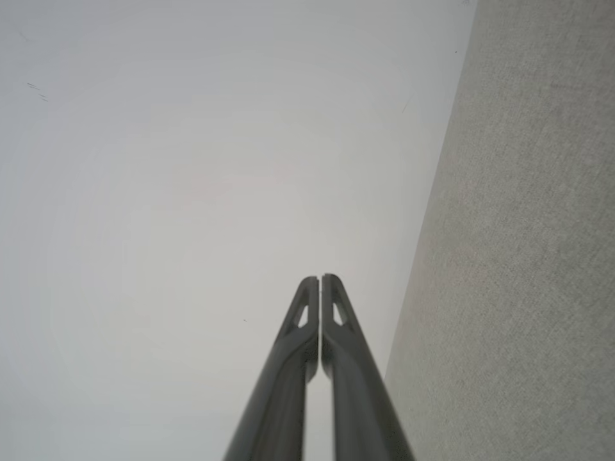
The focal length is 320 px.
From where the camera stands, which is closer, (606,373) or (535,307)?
(606,373)

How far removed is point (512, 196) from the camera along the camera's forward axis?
0.22 meters

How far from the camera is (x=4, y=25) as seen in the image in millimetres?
415

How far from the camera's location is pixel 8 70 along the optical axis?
1.415 feet

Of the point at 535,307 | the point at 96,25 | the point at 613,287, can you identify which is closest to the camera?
the point at 613,287

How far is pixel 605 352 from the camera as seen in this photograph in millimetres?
146

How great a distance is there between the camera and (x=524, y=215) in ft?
0.68

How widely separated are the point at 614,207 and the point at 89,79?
58.2cm

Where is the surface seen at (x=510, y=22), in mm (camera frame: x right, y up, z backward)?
(159, 163, -238)

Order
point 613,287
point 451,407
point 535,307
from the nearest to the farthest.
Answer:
point 613,287
point 535,307
point 451,407

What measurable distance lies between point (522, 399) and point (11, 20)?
27.90 inches

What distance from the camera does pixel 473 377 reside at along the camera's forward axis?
263mm

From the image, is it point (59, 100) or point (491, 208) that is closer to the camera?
point (491, 208)

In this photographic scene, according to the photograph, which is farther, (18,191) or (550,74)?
(18,191)

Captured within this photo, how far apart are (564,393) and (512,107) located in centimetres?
19.1

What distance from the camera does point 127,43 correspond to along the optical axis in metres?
0.43

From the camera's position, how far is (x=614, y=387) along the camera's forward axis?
5.55 inches

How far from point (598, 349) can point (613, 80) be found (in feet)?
0.43

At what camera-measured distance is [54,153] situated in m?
0.48

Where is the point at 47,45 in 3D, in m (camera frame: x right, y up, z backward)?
(-0.360, 0.256, -0.426)

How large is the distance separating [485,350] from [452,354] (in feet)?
0.21

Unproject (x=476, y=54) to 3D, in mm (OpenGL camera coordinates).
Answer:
(162, 168, -295)

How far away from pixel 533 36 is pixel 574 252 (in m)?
0.15
